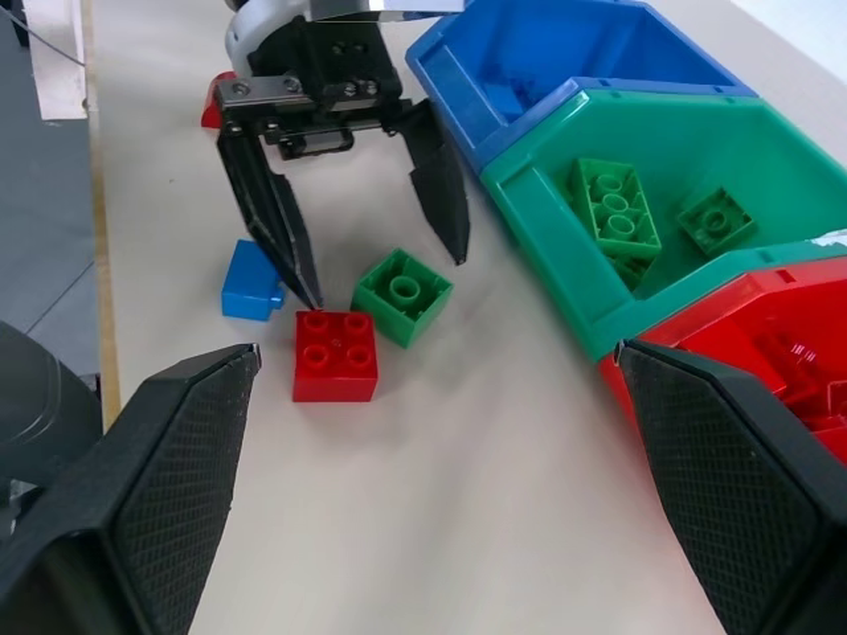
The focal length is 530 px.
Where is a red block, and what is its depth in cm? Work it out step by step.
Location: (336, 369)
Edge pixels: (335, 312), (335, 401)
Size in pixels = 401 - 312 = 89 px
Physical size: about 3.5 cm
Depth = focal length * physical size / size in pixels = 530 * 3.5 / 89 = 20.8 cm
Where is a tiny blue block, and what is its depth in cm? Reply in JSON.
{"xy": [498, 65], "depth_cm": 34.5}
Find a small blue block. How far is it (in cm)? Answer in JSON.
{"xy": [252, 294], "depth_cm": 20.8}
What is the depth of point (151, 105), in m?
0.28
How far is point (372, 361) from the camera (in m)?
0.20
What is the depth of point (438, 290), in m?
0.23
